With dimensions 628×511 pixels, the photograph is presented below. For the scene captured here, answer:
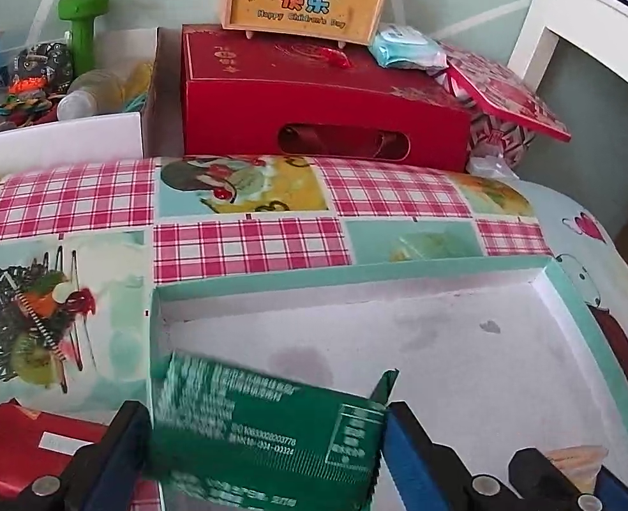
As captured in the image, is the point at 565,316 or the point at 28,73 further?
the point at 28,73

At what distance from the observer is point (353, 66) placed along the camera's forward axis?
1.452ft

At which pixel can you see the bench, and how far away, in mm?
(252, 244), 244 mm

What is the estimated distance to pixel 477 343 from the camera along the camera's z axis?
23.5 centimetres

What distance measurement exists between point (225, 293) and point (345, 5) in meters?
0.436

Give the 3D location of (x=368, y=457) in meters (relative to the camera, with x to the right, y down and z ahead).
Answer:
(0.017, 0.056, 0.100)

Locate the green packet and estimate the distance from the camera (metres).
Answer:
[264,442], 0.094 metres

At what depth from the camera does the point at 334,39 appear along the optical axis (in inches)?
18.62

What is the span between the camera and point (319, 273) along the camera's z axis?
211 mm

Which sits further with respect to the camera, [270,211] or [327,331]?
[270,211]

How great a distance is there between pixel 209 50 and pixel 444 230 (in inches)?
12.63

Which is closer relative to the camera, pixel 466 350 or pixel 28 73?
pixel 466 350

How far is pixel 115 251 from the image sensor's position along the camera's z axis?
21.7 centimetres

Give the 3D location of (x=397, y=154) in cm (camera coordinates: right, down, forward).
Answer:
(9.6, -11.5, 43.0)

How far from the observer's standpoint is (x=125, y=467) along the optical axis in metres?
0.076

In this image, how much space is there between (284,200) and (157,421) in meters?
0.200

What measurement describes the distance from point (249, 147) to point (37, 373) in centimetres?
27.8

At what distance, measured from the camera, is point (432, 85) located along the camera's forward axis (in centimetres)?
47.0

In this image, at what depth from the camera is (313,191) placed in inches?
11.19
